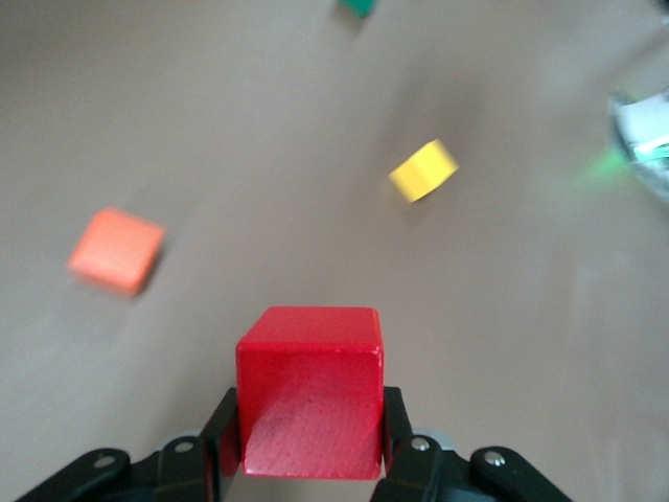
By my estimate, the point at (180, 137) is 42.7 centimeters from the camera.
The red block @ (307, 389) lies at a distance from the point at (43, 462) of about 29.4 centimeters.
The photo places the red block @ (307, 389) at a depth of 13.4 centimeters.
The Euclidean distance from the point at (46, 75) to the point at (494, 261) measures 57.3 centimeters.
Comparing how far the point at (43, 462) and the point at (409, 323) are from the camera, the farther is the point at (409, 323).
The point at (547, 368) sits 57.0 centimeters from the camera.
